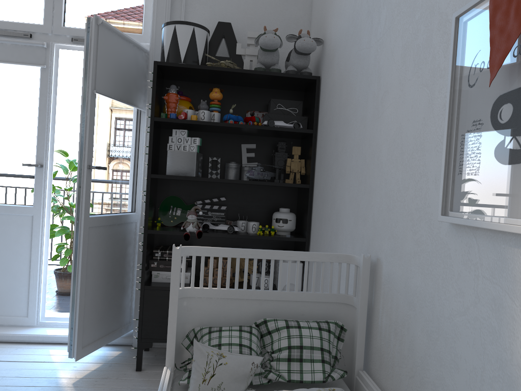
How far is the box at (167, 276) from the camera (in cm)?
263.7
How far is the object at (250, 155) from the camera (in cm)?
278.7
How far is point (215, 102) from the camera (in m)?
2.531
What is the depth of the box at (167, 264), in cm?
263.3
